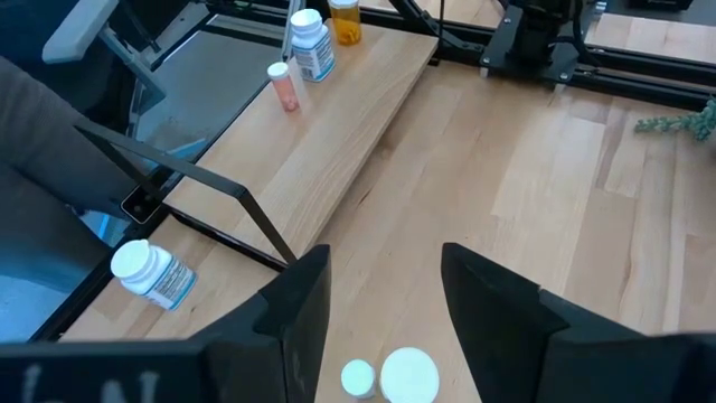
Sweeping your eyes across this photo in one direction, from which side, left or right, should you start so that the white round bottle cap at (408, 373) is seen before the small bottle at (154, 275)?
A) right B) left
A
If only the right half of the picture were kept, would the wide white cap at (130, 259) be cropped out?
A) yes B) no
A
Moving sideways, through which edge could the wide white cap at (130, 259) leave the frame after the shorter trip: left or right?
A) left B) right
A
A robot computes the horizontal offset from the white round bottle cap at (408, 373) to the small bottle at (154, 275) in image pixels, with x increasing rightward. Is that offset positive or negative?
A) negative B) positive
A
